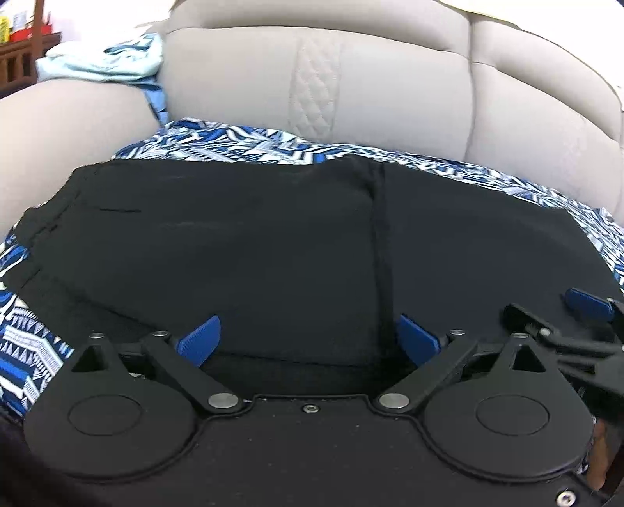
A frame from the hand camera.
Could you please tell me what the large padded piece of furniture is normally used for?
Sitting or lounging
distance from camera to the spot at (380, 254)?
Roughly 7.8 inches.
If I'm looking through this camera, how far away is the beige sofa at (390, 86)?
Close to 18.2 inches.
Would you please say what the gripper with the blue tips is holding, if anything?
The gripper does not appear to be holding anything.
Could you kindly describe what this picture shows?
A black cloth lies spread over a blue and white patterned sheet on a beige sofa, with black gripper parts with blue tips in the foreground.
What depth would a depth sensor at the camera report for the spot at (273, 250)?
Around 7.5 inches.
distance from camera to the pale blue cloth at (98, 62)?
It's roughly 13.8 inches from the lens.
